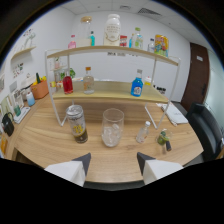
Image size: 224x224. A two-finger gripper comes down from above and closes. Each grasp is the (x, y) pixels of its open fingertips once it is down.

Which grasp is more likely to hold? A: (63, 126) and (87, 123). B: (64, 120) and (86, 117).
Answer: B

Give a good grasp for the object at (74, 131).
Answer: [[64, 119], [86, 114]]

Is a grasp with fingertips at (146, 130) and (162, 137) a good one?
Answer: No

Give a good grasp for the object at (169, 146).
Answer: [[155, 136], [171, 142]]

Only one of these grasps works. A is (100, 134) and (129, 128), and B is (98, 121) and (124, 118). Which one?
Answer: B

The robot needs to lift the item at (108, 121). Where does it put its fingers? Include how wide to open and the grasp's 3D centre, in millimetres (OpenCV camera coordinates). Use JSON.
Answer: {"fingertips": [[99, 121], [126, 123]], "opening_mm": 84, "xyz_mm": [4, 30, 268]}

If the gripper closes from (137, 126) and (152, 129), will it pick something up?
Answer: Yes

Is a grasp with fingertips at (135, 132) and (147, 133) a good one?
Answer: No

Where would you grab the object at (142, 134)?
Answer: [[139, 128], [150, 130]]

